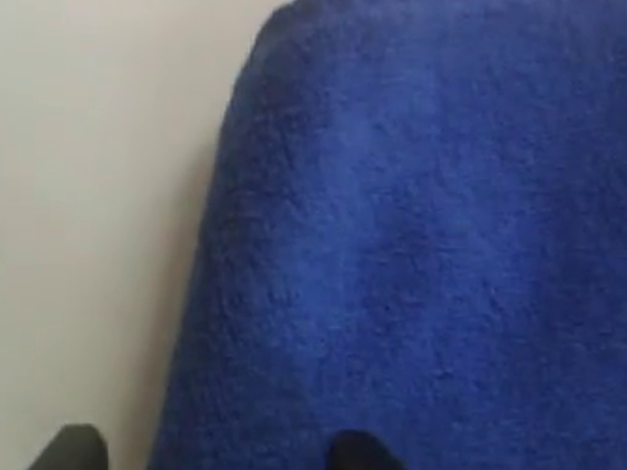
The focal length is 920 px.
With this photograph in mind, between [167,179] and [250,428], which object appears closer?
[250,428]

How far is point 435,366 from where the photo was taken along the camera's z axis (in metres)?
0.133

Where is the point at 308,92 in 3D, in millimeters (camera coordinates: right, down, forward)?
(-1, -20, 130)

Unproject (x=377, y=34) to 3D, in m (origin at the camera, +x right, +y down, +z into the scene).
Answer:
(0.009, -0.029, 0.137)

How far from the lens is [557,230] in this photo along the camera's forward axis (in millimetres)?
141

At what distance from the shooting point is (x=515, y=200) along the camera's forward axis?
0.463 ft

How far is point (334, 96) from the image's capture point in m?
0.132

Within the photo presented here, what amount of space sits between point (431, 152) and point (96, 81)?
53 mm

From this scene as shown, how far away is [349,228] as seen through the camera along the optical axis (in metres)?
0.130

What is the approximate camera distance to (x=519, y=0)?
147 millimetres

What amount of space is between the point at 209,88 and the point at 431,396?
58 mm

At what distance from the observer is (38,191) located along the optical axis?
13.8 cm

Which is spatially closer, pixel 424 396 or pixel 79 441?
pixel 79 441

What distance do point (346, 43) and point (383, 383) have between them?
49 millimetres

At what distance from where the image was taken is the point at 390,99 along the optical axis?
5.38 inches

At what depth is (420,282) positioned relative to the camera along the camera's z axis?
0.134 metres

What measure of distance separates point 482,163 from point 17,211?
0.071 metres

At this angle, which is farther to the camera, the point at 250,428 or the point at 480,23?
the point at 480,23

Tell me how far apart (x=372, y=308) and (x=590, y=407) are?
34 millimetres

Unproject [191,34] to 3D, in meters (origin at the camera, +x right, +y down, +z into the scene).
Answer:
(-0.020, -0.032, 0.147)
